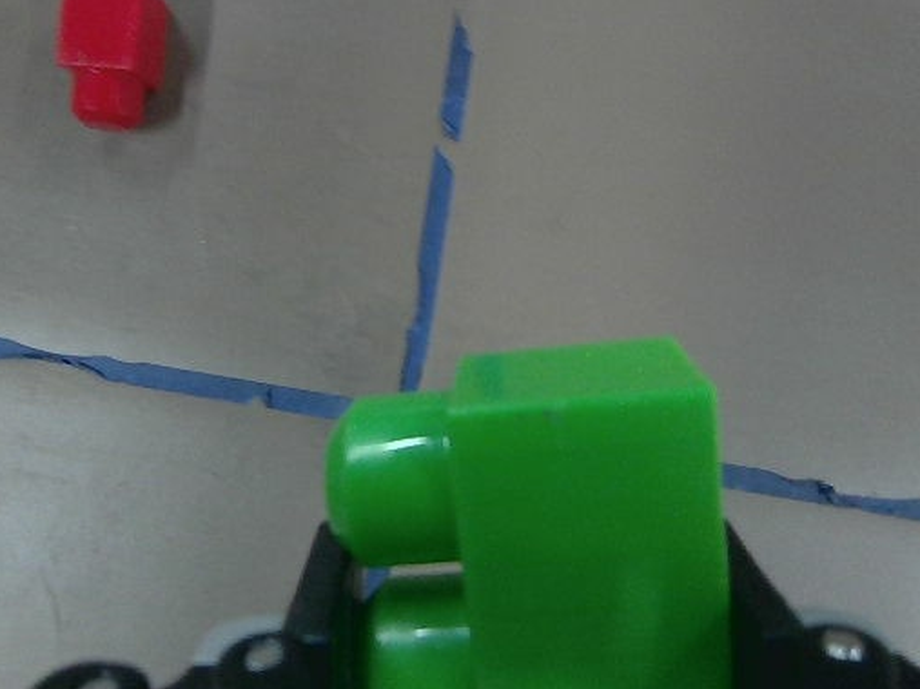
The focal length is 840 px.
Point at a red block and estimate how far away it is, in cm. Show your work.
Pixel: (115, 20)
Opposite edges: (58, 47), (164, 57)
Apparent size = √((164 − 58)² + (57 − 47)²) = 106 px
Real size ≈ 4.0 cm
Depth = focal length × real size ÷ apparent size = 840 × 4.0 ÷ 106 = 31.7 cm
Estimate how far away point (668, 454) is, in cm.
11.8
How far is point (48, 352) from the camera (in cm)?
35.0
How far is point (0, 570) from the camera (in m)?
0.345
